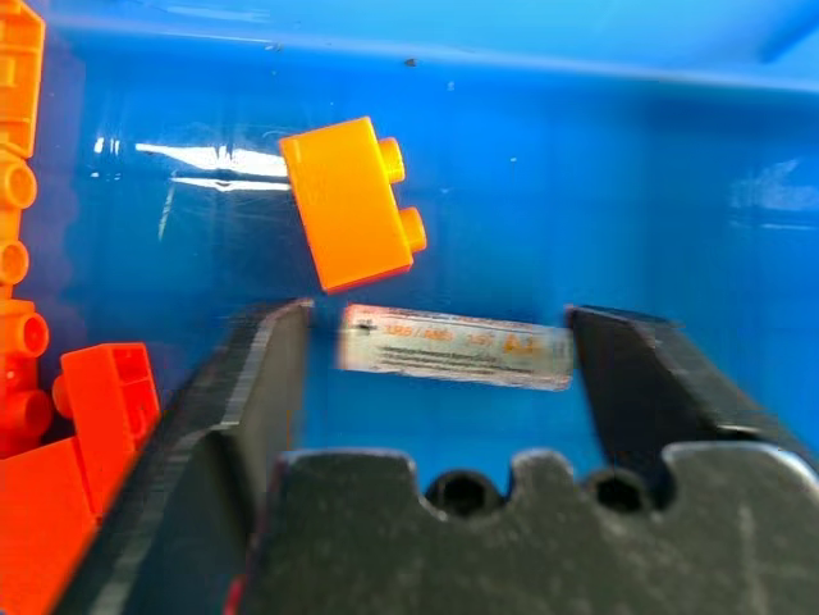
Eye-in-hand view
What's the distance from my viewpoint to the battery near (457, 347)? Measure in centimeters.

10.3 cm

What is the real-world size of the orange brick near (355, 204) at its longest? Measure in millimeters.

31 mm

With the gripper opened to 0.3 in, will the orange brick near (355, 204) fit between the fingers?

no

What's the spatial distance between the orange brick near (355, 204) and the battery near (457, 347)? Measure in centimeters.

3.5 cm

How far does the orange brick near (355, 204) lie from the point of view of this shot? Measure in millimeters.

97 mm

